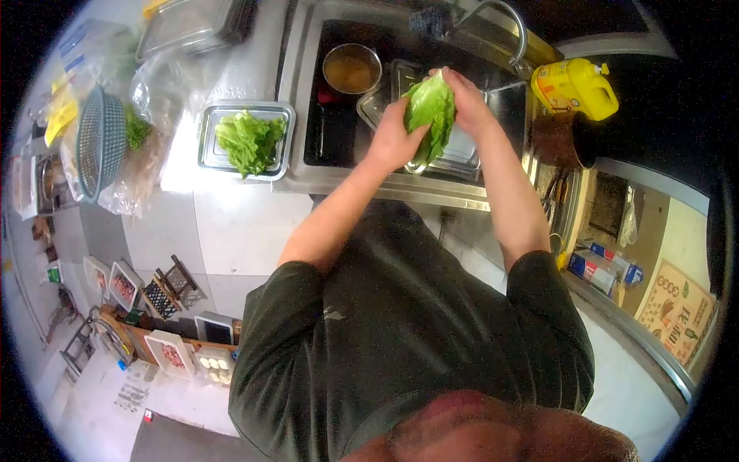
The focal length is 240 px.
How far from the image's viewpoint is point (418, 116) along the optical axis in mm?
348

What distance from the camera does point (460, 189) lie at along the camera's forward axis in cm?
63.2

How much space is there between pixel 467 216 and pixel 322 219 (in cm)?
110.6

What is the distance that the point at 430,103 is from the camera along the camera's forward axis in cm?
33.3

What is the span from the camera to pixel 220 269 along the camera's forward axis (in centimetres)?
138.3

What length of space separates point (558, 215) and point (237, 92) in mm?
1102

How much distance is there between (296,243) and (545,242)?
402mm

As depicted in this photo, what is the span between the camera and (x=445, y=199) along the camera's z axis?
605 mm

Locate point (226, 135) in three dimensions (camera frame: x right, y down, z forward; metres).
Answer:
(-0.319, -0.247, 0.456)

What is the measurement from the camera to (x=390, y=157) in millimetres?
363

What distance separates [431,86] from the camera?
0.33 meters

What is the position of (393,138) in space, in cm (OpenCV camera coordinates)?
(5.2, -16.2, 35.2)

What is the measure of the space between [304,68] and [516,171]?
0.51 metres

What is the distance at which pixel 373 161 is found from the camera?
0.36m

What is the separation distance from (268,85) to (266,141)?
0.15 meters

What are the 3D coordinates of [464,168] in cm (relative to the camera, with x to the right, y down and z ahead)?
(36.4, -25.1, 75.6)

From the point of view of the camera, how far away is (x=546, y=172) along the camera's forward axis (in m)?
0.61
